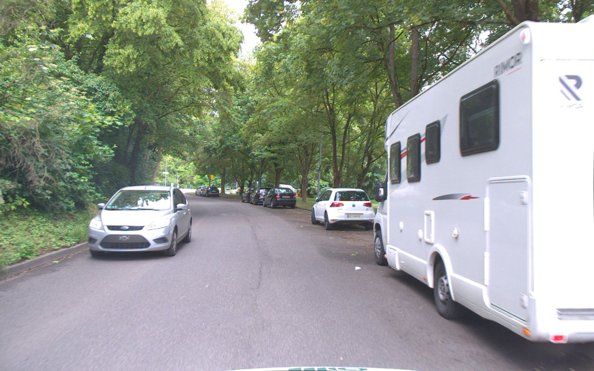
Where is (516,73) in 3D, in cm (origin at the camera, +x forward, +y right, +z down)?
(421, 181, -88)

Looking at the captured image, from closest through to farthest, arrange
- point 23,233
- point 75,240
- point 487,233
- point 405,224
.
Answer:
point 487,233, point 405,224, point 23,233, point 75,240

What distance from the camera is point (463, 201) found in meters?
5.39

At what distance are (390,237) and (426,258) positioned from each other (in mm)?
1926

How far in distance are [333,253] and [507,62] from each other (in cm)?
767

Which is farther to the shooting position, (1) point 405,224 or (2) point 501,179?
(1) point 405,224

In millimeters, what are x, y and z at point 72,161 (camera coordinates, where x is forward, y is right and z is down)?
(12703, -5835, -510)

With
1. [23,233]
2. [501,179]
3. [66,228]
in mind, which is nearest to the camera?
[501,179]

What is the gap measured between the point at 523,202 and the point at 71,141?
44.1 feet

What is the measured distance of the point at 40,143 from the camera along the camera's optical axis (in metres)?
11.3

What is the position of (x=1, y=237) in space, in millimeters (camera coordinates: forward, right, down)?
(9765, -5872, 1025)

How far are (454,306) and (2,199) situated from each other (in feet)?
28.3

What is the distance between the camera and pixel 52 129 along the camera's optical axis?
1252cm

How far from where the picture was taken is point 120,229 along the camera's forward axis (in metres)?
10.6

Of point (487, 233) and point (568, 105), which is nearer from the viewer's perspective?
point (568, 105)

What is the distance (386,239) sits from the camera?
946 centimetres

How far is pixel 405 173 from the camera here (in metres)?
7.73

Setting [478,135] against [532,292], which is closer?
[532,292]

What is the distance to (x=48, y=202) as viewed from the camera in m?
13.1

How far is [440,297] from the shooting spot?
6.14 m

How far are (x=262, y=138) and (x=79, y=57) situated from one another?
22.8 metres

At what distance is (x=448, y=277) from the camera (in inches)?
237

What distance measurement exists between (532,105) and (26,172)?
11.9 meters
